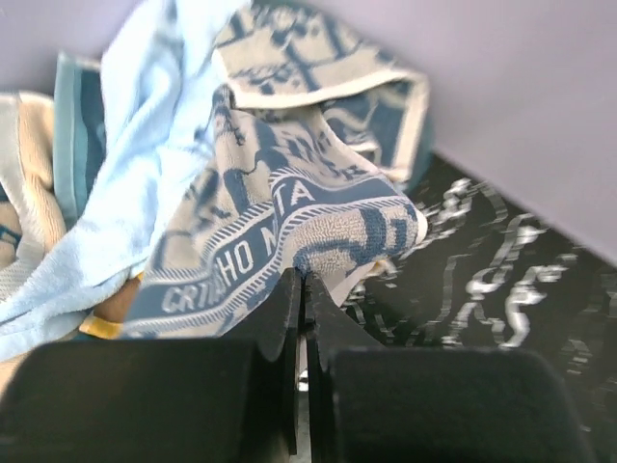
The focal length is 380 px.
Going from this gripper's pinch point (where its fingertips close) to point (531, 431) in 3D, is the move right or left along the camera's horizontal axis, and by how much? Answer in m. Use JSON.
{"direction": "right", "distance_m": 0.020}

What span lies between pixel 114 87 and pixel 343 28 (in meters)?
0.201

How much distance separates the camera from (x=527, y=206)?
14.96 inches

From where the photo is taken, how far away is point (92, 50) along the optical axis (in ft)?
0.989

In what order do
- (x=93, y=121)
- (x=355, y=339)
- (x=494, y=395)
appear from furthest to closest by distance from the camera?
(x=93, y=121), (x=355, y=339), (x=494, y=395)

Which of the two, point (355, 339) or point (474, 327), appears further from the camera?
point (474, 327)

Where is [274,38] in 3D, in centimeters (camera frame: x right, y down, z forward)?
(-3.1, -17.4, 33.0)

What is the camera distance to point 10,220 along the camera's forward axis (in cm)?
29.1

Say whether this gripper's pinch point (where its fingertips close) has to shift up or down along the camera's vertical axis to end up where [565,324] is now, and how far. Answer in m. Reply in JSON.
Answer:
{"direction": "down", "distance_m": 0.065}

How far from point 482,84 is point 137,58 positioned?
279 mm

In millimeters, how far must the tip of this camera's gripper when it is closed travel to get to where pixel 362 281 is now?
217

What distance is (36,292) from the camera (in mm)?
258

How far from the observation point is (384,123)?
0.309 metres

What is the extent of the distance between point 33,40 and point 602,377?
1.762 feet

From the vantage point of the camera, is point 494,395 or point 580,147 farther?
point 580,147

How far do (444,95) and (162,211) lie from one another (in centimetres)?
26.1

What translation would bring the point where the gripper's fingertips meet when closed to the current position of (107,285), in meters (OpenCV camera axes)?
(-0.149, 0.018, 0.128)

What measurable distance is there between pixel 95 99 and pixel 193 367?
1.125 feet

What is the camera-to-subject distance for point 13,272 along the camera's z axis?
0.270m

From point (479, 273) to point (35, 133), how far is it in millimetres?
398

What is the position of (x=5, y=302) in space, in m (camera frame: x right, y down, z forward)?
(-0.207, 0.046, 0.252)

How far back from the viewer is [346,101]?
31.4 cm

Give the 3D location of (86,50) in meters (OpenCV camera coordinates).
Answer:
(-0.179, -0.148, 0.298)

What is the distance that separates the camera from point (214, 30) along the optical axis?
1.074 ft

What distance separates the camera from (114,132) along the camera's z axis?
1.022ft

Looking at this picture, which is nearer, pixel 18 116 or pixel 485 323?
pixel 18 116

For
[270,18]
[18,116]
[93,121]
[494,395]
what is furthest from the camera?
[270,18]
